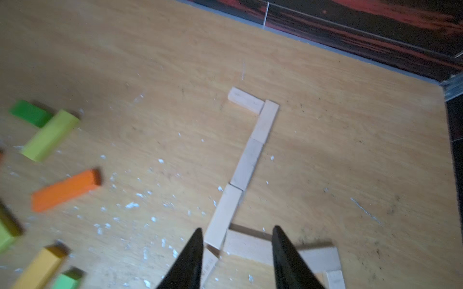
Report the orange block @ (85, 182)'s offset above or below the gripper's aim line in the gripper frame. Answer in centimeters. down 8.4 centimeters
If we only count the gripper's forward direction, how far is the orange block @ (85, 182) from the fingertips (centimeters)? roughly 14.6 centimeters
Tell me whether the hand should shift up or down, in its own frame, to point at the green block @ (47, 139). down
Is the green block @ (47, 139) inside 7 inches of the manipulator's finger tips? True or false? false
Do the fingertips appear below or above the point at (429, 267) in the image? above
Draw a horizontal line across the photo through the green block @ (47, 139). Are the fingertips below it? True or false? true
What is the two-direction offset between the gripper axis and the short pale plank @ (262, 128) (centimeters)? right 5.5 centimeters, down 2.9 centimeters
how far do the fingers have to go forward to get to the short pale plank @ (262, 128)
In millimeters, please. roughly 235 millimeters
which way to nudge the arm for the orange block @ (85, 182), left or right left
